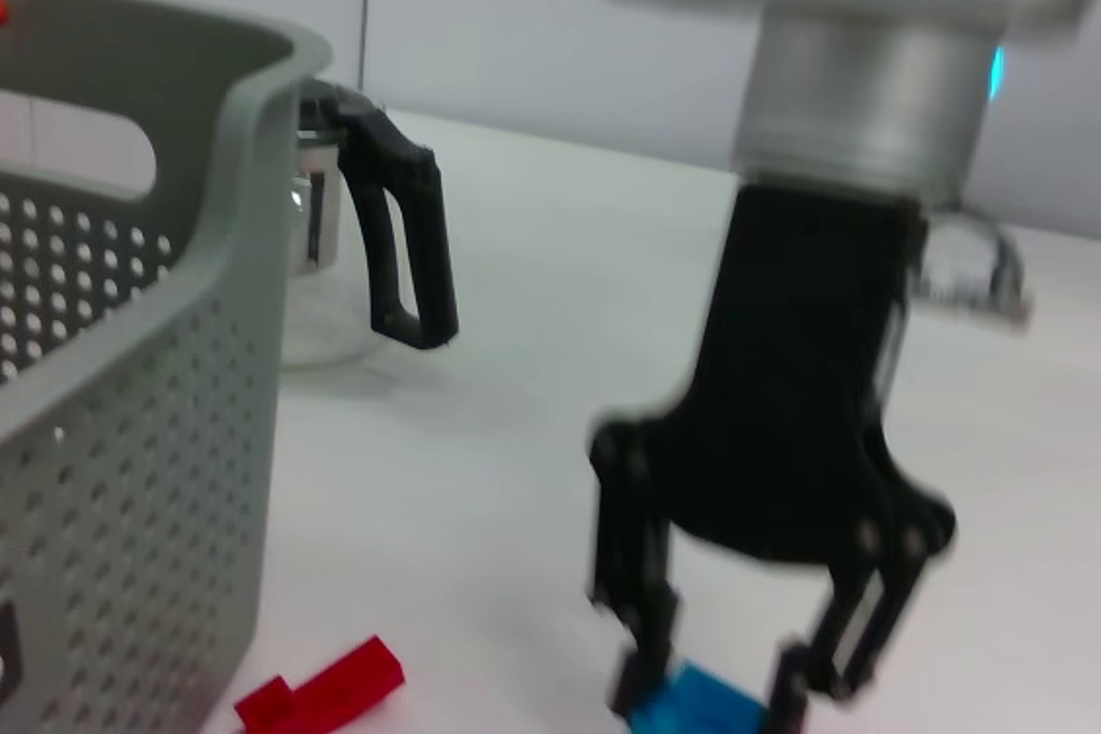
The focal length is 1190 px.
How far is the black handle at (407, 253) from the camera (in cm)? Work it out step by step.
Physical span ~ 11.5 cm
Edge pixels: (366, 97), (432, 348)
Span in pixels = sqrt((432 - 366)**2 + (348 - 97)**2) = 260 px
Distance = focal length * physical span / span in pixels = 1190 * 11.5 / 260 = 52.6 cm
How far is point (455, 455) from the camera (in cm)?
49.4
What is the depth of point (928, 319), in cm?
66.8
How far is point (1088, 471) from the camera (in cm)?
53.4
